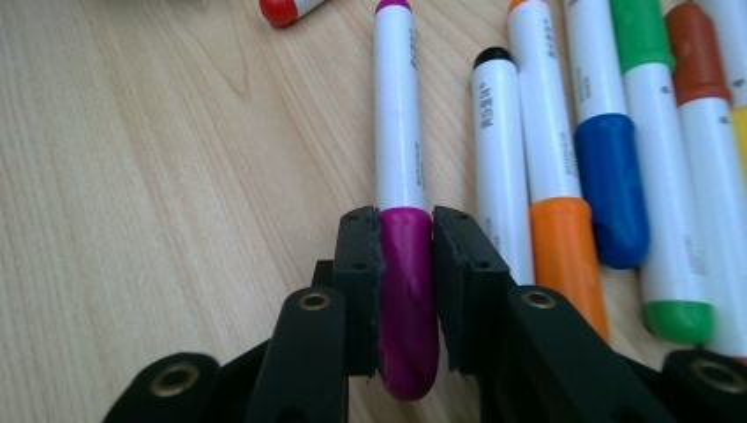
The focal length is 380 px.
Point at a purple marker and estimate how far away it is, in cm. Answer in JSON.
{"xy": [407, 323], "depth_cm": 8.1}
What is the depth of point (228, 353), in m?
0.107
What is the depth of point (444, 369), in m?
0.104
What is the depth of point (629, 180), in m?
0.112
